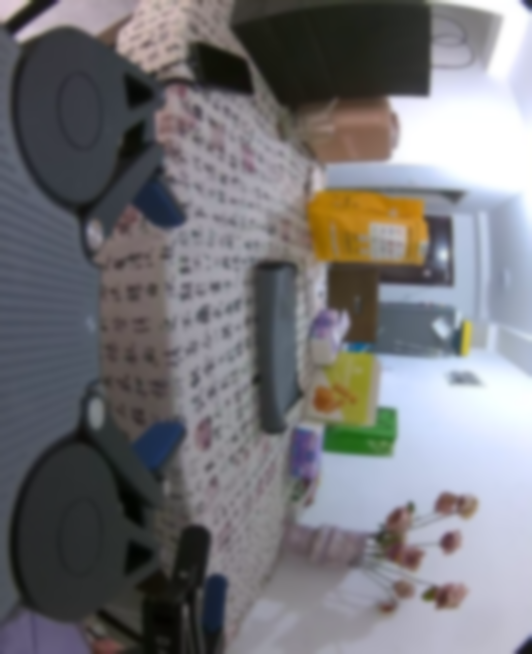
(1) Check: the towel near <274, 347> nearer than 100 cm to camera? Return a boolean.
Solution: true
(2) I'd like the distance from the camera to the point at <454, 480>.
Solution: roughly 102.9 cm
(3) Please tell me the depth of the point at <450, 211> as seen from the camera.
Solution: roughly 393.3 cm
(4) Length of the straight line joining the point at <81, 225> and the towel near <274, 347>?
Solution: roughly 43.9 cm
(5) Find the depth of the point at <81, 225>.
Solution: roughly 5.4 cm
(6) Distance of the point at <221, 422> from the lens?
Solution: roughly 39.3 cm
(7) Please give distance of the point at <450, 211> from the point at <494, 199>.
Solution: roughly 108.9 cm
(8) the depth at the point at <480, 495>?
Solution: roughly 87.8 cm
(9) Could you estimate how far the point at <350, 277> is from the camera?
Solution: roughly 149.2 cm
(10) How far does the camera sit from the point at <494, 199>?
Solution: roughly 285.6 cm
